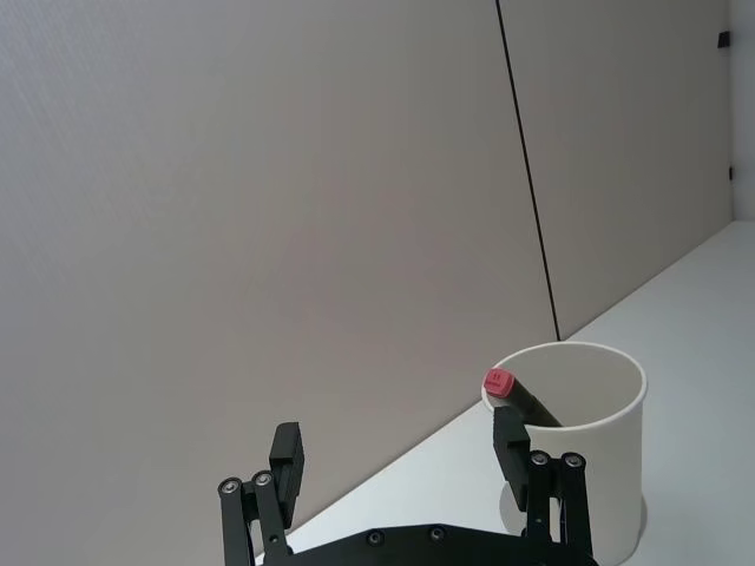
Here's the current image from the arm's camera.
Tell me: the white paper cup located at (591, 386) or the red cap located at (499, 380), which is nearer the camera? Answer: the red cap
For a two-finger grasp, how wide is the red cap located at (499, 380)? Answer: 1.3 cm
